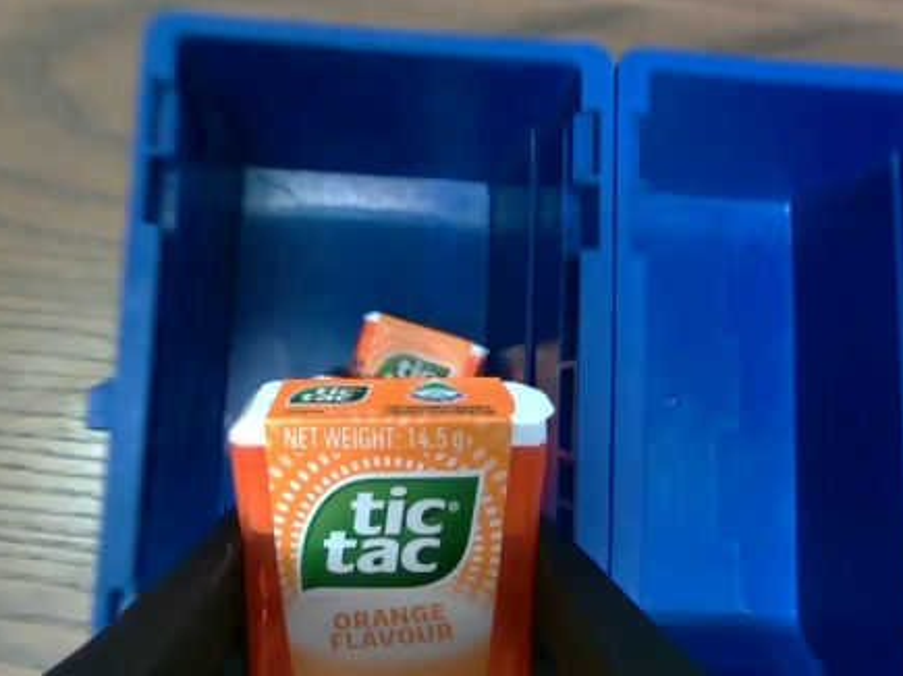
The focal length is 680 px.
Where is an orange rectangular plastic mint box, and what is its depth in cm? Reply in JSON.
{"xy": [387, 467], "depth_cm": 7.1}
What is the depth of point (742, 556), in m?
0.206
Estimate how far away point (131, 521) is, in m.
0.125
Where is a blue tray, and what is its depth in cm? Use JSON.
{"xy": [737, 229], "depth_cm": 21.8}
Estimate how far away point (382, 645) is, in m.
0.078
